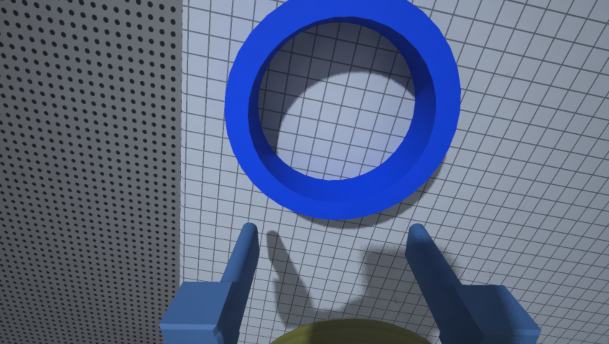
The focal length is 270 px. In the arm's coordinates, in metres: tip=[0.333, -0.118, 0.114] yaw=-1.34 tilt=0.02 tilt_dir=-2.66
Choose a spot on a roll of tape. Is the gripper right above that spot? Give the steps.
Roll of tape: at (416, 142)
Going straight down, the gripper lands at: (329, 217)
Error right in the picture ≈ 0.037 m
Error up in the picture ≈ 0.050 m
Picture right, in the arm's axes = (cos(yaw), sin(yaw)) = (cos(-1.34), sin(-1.34)) = (0.229, -0.973)
Picture up, in the arm's axes = (-sin(yaw), cos(yaw)) = (0.973, 0.229)
Move = error right * picture right + error up * picture up = 0.037 * (0.229, -0.973) + 0.050 * (0.973, 0.229) = (0.057, -0.025) m
New position = tip + move = (0.333, -0.118) + (0.057, -0.025) = (0.390, -0.143) m
Length of the move = sqrt(0.057^2 + (-0.025)^2) = 0.062 m
Lined up (within 0.02 m)? 0.062 >= 0.02, so no
